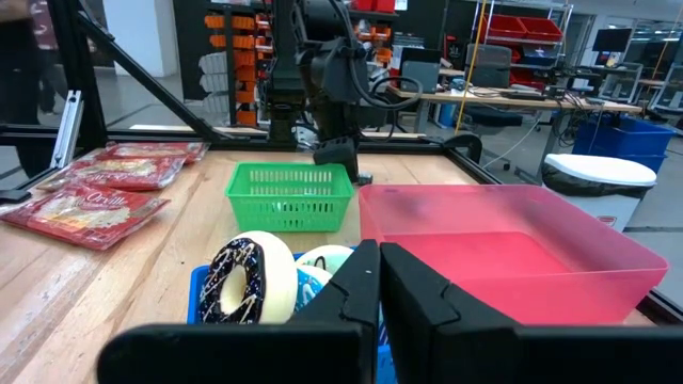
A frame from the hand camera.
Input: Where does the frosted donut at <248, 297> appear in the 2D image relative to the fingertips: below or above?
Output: The frosted donut at <248, 297> appears below the fingertips in the 2D image.
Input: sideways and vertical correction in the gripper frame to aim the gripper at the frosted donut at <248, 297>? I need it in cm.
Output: Move the gripper 7.0 centimetres left and 8.0 centimetres down.
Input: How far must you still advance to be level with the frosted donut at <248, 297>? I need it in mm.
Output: Still 82 millimetres.
